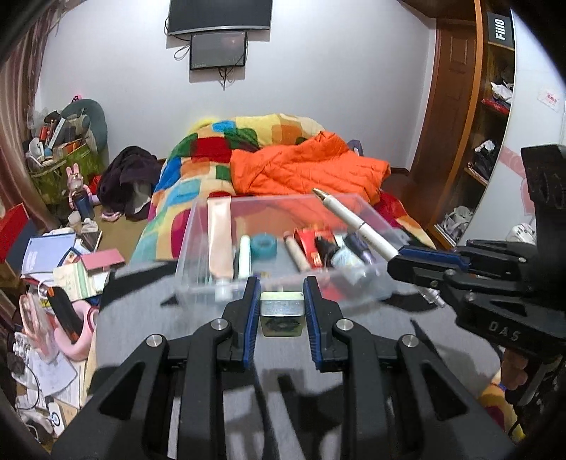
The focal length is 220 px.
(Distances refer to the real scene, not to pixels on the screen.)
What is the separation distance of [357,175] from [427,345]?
49.8 cm

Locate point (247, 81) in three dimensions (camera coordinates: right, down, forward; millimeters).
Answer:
(-271, -1111, 1361)

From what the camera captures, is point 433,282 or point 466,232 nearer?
point 433,282

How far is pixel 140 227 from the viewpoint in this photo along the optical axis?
73.0 cm

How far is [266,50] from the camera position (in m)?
1.22

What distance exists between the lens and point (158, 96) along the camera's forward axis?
1.21m

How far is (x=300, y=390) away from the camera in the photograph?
160 mm

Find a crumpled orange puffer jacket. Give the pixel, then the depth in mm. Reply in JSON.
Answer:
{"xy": [304, 166], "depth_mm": 626}

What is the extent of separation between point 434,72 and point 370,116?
0.99 meters

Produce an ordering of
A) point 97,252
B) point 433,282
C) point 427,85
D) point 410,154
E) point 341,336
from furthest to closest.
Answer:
point 410,154 > point 427,85 > point 97,252 > point 433,282 > point 341,336

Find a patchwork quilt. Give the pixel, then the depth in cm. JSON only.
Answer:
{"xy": [212, 149], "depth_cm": 75.5}

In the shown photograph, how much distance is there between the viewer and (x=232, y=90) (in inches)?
54.18

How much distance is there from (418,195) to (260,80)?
1.91 metres

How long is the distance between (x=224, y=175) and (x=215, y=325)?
67.8 centimetres

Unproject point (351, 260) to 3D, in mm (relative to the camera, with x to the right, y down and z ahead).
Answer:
(82, 39, 252)

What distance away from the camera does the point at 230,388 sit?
0.16 m

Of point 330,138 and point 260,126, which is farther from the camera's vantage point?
point 260,126

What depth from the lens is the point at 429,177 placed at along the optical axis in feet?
6.28

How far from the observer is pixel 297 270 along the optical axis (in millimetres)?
294
